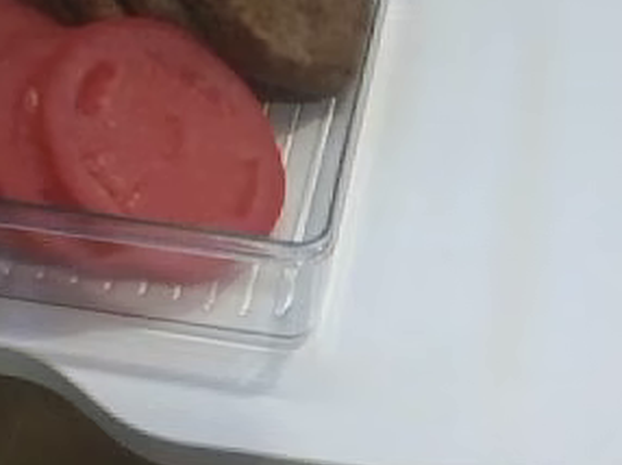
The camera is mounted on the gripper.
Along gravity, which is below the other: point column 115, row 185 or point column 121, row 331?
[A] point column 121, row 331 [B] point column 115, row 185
A

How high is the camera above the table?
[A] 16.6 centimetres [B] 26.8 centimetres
B

